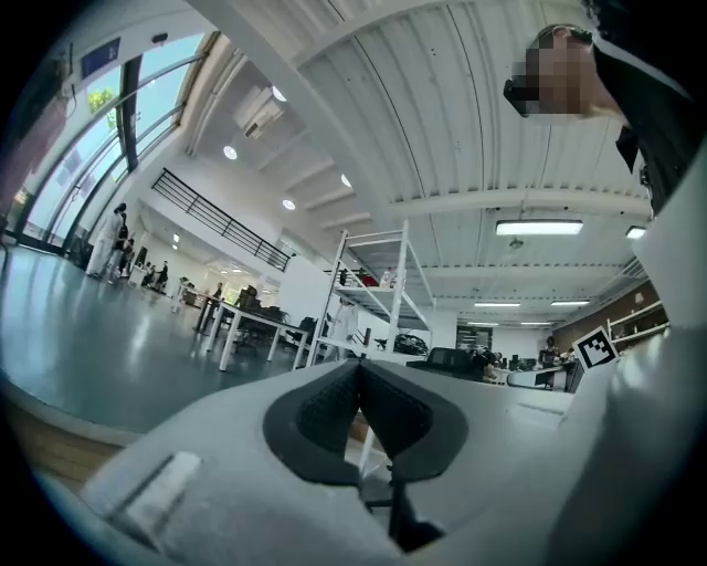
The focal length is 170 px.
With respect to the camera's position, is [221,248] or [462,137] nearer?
[462,137]

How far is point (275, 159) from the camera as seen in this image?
529.8cm

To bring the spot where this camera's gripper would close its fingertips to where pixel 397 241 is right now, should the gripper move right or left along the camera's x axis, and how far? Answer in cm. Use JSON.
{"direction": "right", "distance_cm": 31.9}

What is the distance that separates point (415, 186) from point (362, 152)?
79.3 cm

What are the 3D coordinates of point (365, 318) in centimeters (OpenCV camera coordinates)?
(32.2, 147.6, 587.7)

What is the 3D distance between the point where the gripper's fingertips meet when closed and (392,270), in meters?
1.20

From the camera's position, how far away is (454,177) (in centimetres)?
164.5

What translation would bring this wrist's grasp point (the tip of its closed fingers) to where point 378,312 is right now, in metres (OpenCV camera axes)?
(0.251, 0.349, 1.803)

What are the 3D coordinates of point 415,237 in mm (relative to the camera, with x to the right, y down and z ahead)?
(1079, -735, 2882)

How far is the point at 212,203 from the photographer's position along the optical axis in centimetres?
457.2

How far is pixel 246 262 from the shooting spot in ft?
19.64

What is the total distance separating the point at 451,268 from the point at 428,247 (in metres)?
0.96

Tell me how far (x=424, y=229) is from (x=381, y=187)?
1.08 meters

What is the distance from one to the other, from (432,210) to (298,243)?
24.193ft

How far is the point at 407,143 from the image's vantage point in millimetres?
1435

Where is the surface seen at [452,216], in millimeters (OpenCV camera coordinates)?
(1422, -913, 2197)

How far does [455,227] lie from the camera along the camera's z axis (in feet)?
7.80

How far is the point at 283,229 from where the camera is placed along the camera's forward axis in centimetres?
745.0

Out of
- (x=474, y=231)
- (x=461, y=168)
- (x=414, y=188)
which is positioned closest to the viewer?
(x=461, y=168)

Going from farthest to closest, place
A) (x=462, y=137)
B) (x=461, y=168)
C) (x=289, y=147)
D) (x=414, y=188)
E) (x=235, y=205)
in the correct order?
1. (x=235, y=205)
2. (x=289, y=147)
3. (x=414, y=188)
4. (x=461, y=168)
5. (x=462, y=137)

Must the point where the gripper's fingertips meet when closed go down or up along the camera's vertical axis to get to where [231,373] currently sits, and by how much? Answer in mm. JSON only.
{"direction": "down", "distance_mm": 1106}

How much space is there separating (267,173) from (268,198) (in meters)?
1.10

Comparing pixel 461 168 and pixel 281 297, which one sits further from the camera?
pixel 281 297

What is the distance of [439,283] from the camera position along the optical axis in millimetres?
4332

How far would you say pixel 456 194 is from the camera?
1.80m

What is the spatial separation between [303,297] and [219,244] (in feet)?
12.36
